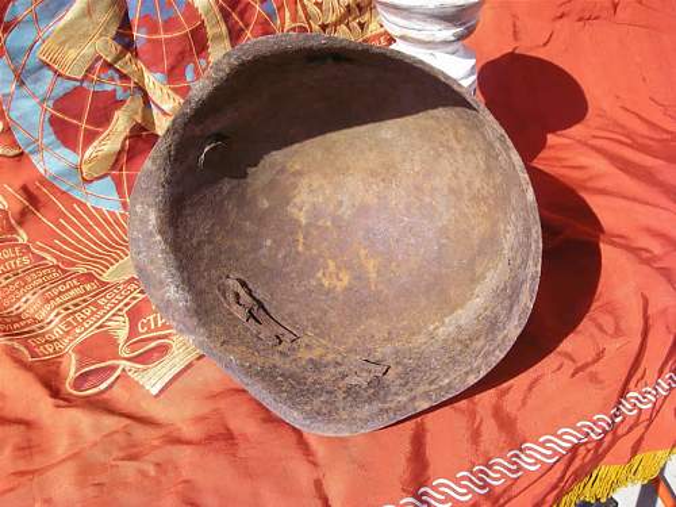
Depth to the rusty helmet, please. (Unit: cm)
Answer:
63 cm
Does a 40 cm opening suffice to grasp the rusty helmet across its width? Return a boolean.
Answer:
true
